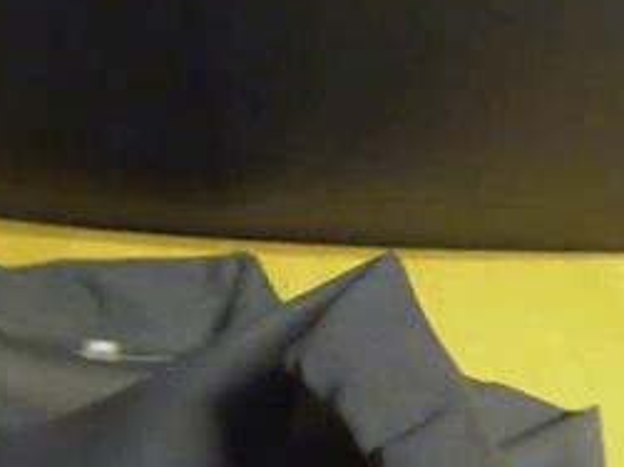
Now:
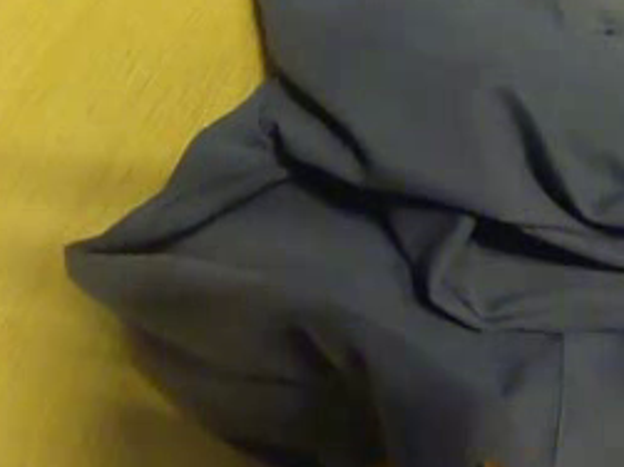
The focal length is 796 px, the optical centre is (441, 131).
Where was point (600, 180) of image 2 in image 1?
out of view
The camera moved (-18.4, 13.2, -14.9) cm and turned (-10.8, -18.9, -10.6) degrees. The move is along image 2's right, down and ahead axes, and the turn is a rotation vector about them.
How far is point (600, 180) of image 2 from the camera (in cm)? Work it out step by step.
In image 1: out of view, so can't triangulate
Depth by eye ≈ 32.2 cm
